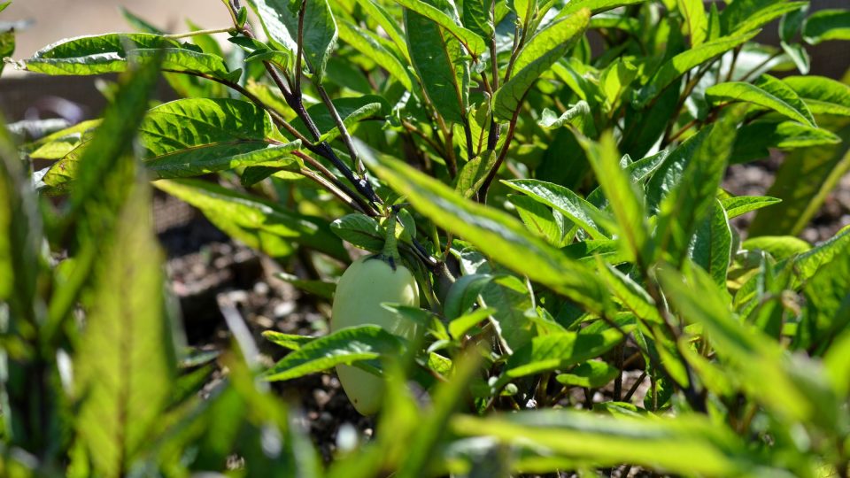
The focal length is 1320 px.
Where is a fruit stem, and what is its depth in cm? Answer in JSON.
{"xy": [391, 241], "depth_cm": 80.9}
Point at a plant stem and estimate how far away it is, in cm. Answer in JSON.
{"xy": [254, 100], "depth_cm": 84.7}
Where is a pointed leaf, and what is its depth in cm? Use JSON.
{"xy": [494, 234], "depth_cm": 61.0}
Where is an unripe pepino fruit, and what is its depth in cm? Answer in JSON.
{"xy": [369, 310], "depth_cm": 79.3}
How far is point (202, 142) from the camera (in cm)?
83.5
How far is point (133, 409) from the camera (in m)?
0.557
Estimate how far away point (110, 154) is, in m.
0.565
